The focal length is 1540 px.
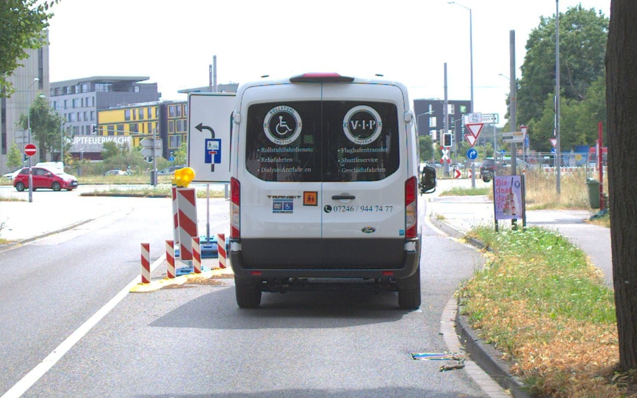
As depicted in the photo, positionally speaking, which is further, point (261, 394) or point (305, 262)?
point (305, 262)

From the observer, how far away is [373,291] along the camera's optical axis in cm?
1633

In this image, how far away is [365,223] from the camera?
15.3m

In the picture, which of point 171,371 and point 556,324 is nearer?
point 171,371

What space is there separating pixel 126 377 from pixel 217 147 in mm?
16350

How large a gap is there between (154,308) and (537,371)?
22.6 feet

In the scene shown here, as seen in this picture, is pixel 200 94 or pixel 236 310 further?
pixel 200 94

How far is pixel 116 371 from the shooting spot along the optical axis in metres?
11.5

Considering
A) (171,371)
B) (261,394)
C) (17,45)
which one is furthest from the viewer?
(17,45)

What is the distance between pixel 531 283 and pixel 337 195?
3896mm

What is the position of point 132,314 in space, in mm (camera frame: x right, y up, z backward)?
(-1944, -1203, -16125)

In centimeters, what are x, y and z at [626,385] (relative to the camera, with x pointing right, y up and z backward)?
(187, -112, -936)

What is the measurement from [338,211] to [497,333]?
2.65 metres

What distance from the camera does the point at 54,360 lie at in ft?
39.7

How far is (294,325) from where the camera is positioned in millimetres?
15119

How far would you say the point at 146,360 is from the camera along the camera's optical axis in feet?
40.3

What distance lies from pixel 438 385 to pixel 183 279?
379 inches

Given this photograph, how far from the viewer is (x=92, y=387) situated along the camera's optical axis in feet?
34.7

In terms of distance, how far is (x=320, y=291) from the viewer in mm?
16378

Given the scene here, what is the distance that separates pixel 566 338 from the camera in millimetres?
12310

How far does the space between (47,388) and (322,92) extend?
573 cm

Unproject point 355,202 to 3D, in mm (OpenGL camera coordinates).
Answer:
(361, -33, -15291)

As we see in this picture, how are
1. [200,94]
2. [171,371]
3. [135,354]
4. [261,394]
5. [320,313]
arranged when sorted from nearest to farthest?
[261,394] → [171,371] → [135,354] → [320,313] → [200,94]
